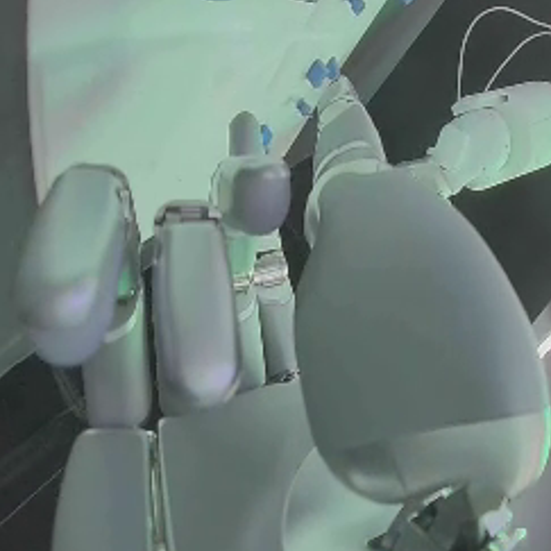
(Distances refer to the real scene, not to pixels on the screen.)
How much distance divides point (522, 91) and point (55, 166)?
0.527m

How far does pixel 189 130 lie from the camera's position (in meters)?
0.242

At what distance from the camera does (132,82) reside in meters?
0.157

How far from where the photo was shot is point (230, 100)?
0.836 ft

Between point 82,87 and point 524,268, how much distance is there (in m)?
1.191

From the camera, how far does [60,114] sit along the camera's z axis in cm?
13.4

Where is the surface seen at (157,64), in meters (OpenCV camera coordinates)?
(-0.075, -0.098, 0.160)

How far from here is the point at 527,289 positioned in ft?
2.832

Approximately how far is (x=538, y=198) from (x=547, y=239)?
131 mm

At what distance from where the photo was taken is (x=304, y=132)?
0.530 metres

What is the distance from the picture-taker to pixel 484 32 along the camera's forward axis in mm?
528

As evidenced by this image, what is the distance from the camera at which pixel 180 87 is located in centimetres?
19.1

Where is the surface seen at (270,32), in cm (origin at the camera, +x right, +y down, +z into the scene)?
(-0.7, -15.4, 21.3)

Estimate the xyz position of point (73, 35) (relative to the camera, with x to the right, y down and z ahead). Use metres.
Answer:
(-0.096, -0.081, 0.106)

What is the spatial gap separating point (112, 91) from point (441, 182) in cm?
37.6

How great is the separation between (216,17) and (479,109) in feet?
1.196

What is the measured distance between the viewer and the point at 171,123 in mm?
216

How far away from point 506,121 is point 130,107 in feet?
1.432
